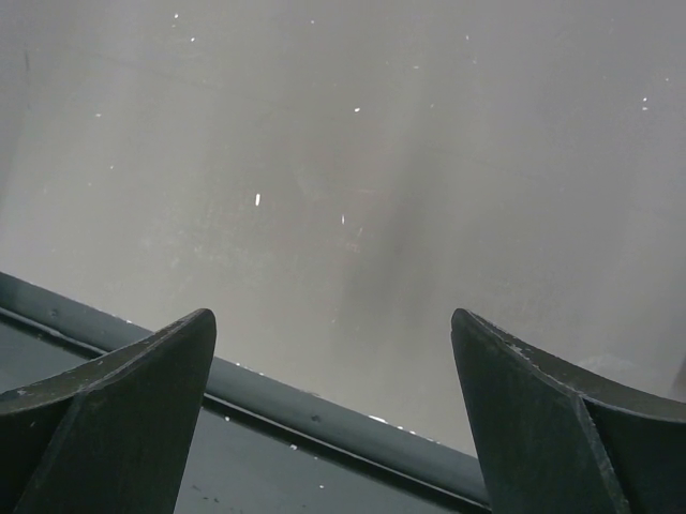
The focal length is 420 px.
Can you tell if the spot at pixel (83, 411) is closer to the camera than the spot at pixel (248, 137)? Yes.
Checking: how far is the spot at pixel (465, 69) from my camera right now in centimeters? 26.0 cm.
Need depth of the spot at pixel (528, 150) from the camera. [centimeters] 25.5 cm.
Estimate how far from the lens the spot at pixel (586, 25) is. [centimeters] 24.5 cm.
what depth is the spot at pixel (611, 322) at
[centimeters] 25.2 cm.
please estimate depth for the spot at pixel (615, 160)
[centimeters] 24.6 cm.
